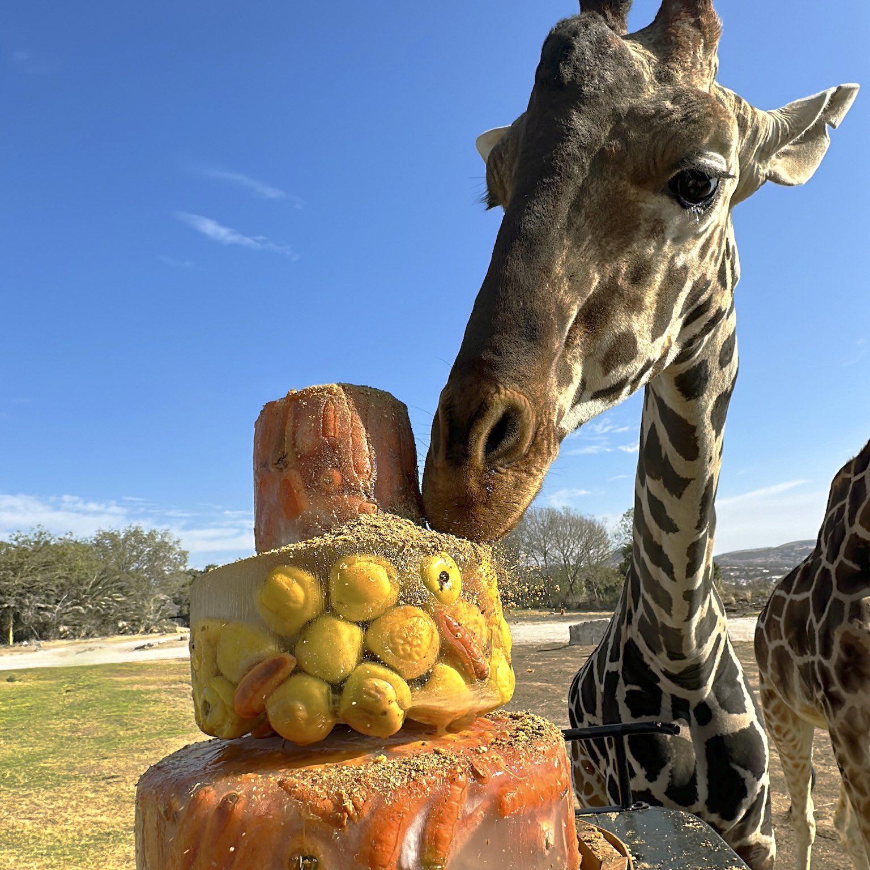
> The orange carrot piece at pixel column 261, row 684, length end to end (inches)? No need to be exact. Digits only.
3
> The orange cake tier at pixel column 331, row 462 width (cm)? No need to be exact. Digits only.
16
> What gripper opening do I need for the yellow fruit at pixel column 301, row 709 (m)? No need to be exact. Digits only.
0.06
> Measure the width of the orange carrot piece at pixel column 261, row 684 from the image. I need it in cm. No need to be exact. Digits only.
3
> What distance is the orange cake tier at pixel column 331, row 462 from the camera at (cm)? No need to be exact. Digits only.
91
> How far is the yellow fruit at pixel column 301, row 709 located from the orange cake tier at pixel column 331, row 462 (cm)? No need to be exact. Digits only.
22
